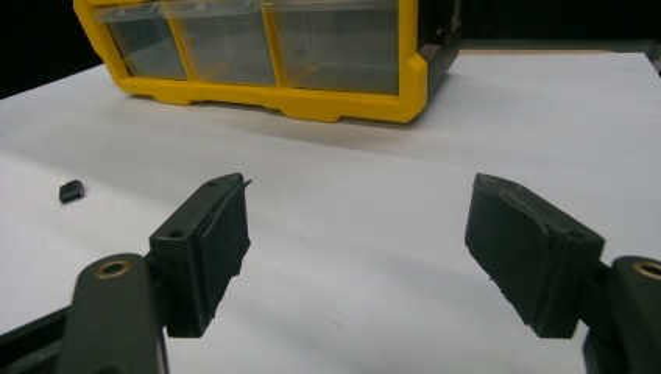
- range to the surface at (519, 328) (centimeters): 14
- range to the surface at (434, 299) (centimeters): 15
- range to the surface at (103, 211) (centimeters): 24
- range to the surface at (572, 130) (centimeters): 25
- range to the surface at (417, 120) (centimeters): 29
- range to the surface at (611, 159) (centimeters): 22
